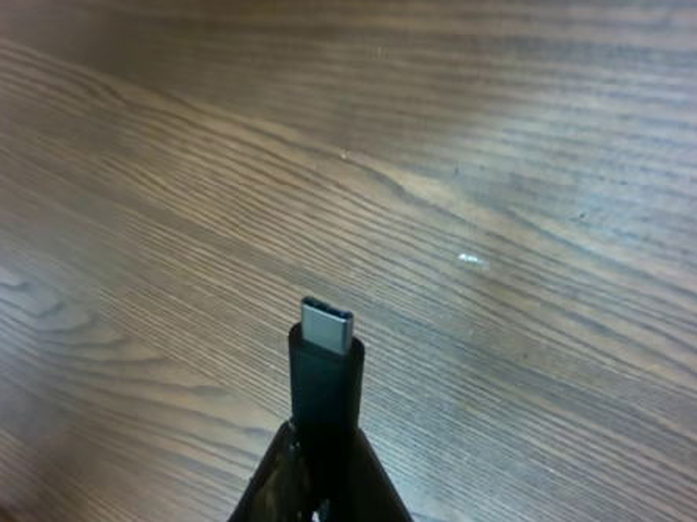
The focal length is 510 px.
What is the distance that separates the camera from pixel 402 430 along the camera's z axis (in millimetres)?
282

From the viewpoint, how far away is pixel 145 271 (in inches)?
13.12

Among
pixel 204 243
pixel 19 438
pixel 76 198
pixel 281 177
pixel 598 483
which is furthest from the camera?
pixel 19 438

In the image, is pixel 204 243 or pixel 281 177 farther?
pixel 204 243

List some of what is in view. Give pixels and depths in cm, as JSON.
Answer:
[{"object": "charger", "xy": [327, 384], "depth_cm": 8.6}]

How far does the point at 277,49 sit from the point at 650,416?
0.898ft

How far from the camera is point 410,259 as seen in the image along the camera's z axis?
275 mm

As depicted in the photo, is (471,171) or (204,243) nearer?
(471,171)

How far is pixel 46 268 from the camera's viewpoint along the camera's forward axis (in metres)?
0.362

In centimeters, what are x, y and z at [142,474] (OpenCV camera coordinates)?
(-14.2, 14.7, 34.4)

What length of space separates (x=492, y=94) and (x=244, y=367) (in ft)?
0.689

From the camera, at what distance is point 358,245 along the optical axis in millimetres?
284

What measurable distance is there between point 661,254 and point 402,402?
0.482 ft

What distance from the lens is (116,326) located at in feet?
1.126

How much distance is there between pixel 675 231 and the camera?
234mm

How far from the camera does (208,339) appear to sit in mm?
320

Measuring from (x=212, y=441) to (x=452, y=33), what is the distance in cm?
27.9

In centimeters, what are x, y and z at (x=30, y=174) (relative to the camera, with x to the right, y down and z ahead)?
(-23.1, -6.3, 36.2)
